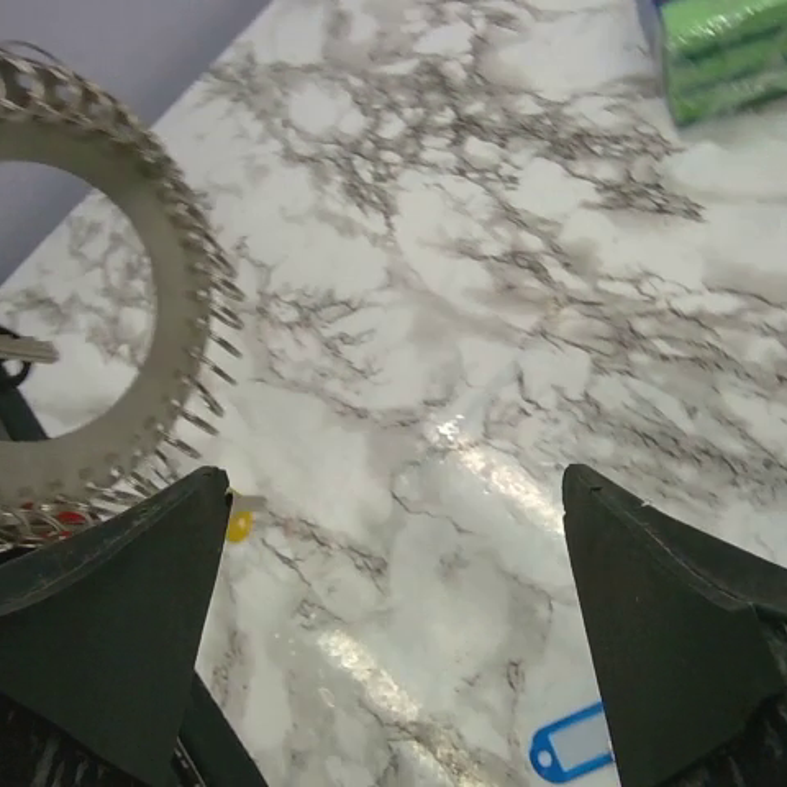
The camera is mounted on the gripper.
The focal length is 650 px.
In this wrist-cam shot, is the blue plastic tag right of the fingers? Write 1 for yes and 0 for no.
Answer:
1
